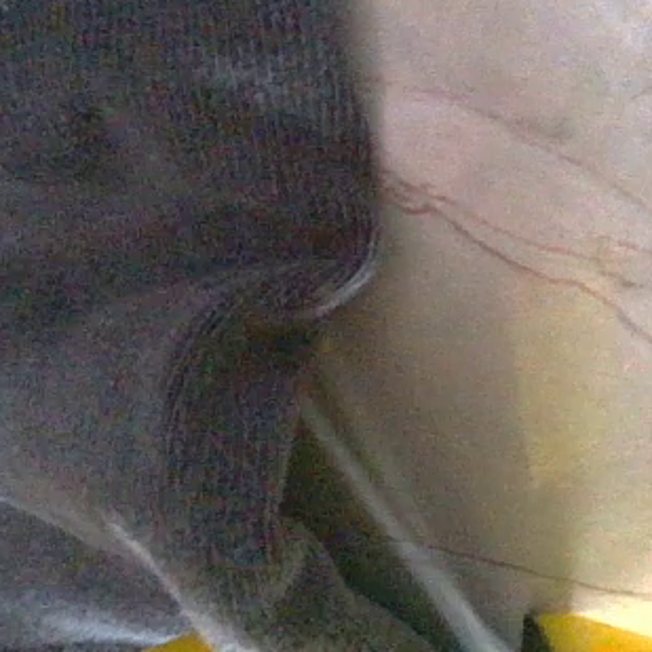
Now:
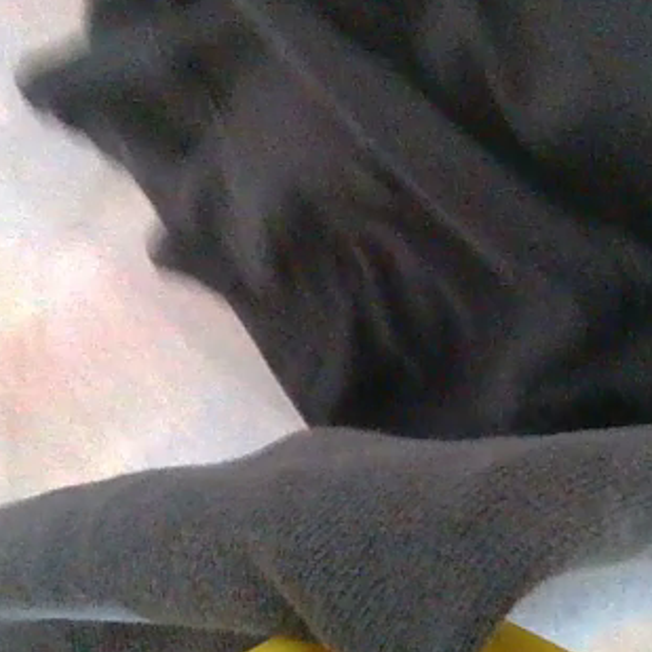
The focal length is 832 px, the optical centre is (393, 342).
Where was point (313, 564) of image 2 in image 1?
moved
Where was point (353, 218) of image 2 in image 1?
out of view
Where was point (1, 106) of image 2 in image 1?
out of view
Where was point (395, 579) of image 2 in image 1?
moved
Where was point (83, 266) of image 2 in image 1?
out of view
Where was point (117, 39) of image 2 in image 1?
out of view
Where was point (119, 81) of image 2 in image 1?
out of view
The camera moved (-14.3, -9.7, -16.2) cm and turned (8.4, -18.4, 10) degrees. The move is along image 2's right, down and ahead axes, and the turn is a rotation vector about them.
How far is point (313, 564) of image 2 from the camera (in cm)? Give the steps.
Match in image 1: it moved, so can't triangulate
Estimated depth ≈ 8.3 cm
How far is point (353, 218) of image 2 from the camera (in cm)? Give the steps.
Match in image 1: out of view, so can't triangulate
Estimated depth ≈ 26.5 cm
